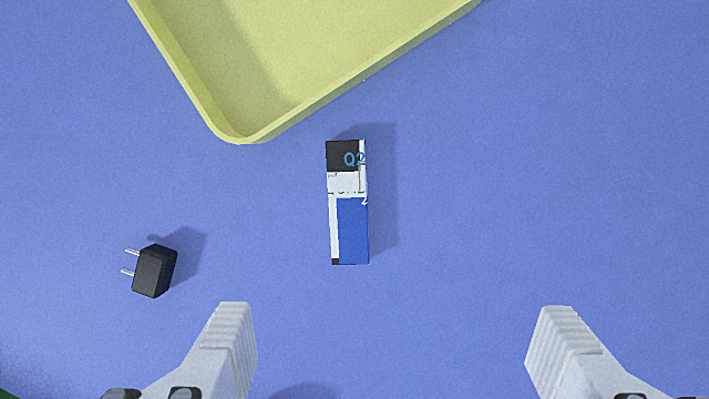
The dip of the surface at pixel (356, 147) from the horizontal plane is 0°.
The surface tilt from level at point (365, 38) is 0°.
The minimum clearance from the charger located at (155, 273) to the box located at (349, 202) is 5.2 inches.
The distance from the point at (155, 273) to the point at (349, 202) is 6.5 inches.
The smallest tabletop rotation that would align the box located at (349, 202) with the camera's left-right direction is 87°.
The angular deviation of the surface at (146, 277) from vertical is 90°.
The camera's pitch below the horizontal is 79°.
